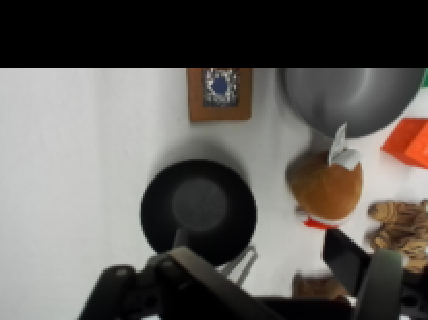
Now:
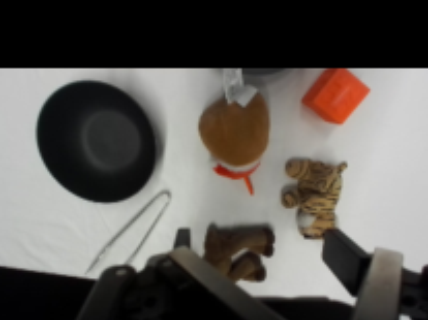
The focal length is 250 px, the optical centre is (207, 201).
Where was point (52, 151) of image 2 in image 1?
[151, 226]
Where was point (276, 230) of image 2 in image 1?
hidden
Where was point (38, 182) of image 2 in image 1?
[124, 252]
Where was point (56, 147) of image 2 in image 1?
[153, 221]
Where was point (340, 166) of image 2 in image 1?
[422, 203]
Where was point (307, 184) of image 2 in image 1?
[395, 226]
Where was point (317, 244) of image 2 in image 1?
hidden
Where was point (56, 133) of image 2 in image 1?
[153, 207]
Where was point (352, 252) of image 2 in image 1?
on the gripper
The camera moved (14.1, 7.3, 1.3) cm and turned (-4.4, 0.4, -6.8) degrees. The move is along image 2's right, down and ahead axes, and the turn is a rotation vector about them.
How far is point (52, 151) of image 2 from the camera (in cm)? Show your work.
Match in image 1: (151, 226)
Lens distortion: small
Corrected for the turn = (151, 226) rotated by (4.4, -0.4, 6.8) degrees = (148, 200)
Shift in x = 148 - 52 = 96 px
Pixels from centre = 148 - 207 = -59 px
Depth = (focal length * move right - pixels from centre * move ahead) / shift = (250 * 14.1 - (-59) * 1.3) / 96 = (3525 - (-76.7)) / 96 = 3601.7 / 96 = 37.5 cm
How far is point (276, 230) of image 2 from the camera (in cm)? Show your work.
Match in image 1: hidden, so can't triangulate
Depth by eye ~ 46.4 cm
